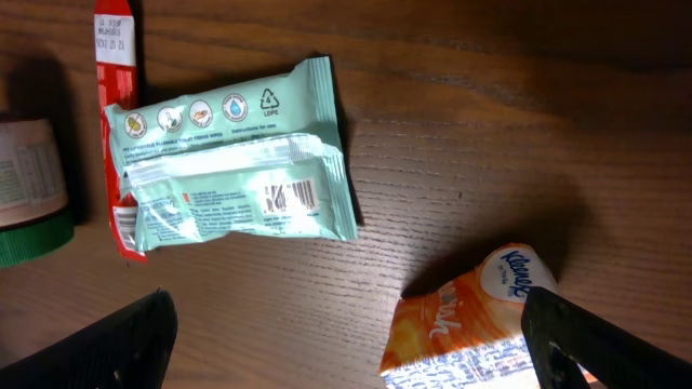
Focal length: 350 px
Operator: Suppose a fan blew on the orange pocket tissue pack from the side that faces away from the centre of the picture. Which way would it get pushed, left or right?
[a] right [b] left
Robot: [b] left
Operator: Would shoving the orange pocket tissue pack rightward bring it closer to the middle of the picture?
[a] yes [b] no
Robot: [b] no
